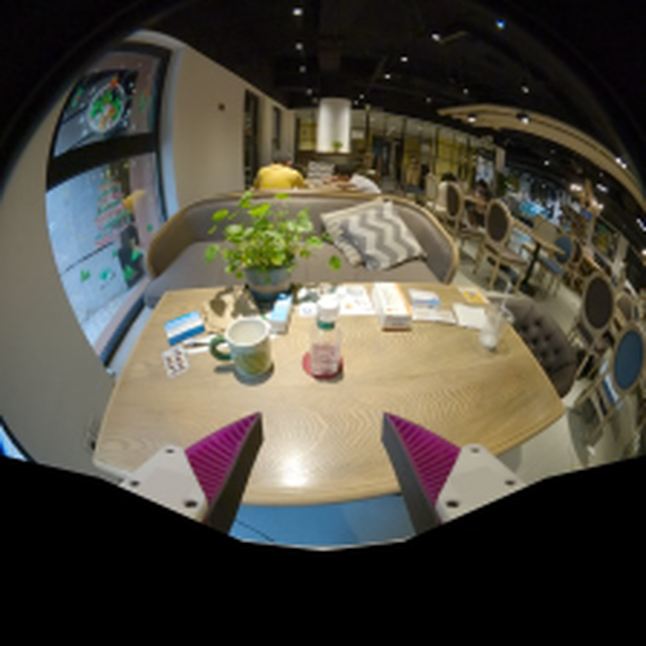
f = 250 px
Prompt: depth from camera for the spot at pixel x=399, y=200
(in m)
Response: 1.517 m.

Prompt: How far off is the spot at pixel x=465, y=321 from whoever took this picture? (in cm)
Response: 67.7 cm.

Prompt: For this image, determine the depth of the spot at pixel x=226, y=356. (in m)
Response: 0.497 m.

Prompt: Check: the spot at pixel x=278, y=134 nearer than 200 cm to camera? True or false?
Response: False.

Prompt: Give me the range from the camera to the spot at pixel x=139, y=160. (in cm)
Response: 101.9 cm.

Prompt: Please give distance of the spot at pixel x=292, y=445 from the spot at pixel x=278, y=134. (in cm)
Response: 632.4 cm.

